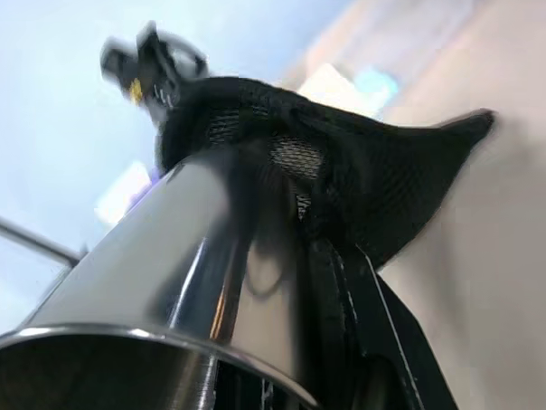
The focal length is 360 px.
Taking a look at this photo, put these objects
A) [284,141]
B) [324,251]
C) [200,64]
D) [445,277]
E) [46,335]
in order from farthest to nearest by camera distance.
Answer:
1. [200,64]
2. [445,277]
3. [284,141]
4. [324,251]
5. [46,335]

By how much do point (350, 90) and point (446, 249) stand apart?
17.6 centimetres

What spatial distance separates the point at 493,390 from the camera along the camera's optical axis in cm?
12.9

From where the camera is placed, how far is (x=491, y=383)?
0.131 meters

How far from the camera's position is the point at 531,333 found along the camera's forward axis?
129mm

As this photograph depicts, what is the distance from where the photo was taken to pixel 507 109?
0.191m

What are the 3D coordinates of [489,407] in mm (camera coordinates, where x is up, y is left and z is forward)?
(-73, -78, 127)

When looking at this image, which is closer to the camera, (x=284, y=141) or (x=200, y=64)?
(x=284, y=141)

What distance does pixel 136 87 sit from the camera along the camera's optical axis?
1.166 feet

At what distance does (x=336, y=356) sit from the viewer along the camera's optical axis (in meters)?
0.059

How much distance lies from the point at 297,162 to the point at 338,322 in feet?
0.186

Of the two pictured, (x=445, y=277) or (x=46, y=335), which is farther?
(x=445, y=277)

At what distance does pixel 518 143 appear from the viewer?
0.176 m

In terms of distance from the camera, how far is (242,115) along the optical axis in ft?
0.361

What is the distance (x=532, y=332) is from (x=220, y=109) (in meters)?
0.136

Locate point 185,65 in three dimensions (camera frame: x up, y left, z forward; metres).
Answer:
(0.140, 0.087, 0.354)
